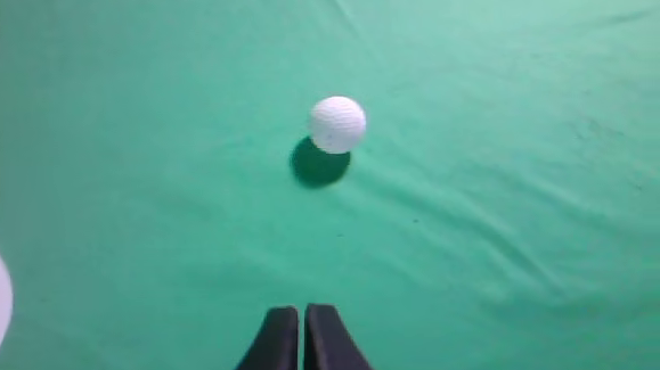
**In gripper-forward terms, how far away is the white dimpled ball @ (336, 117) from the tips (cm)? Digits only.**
26.5

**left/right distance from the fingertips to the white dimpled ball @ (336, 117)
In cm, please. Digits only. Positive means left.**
-2.3

